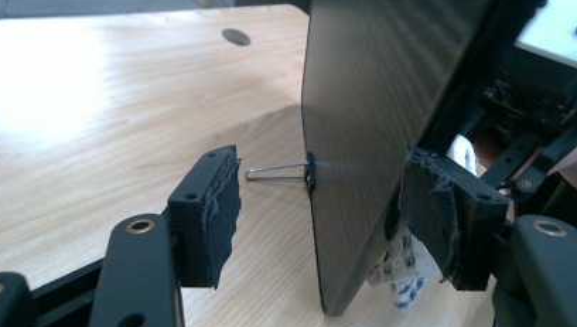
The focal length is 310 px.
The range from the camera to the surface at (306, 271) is 28.3 centimeters.
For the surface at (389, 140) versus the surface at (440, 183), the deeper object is the surface at (389, 140).
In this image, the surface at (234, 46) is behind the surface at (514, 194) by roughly 31.3 centimeters.
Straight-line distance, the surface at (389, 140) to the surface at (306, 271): 19.4 centimeters.
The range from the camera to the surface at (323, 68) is 29.6 centimeters.
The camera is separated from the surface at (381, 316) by 28.2 centimeters.
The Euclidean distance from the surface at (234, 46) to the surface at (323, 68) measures 24.5 centimeters.
